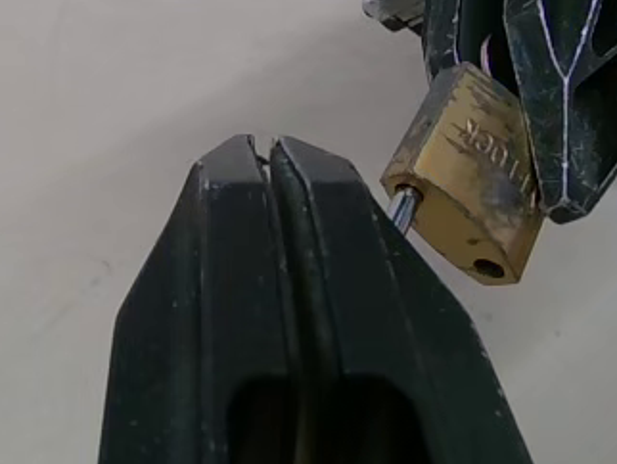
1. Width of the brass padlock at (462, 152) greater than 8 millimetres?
yes
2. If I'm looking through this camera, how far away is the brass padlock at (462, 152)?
About 0.099 metres.
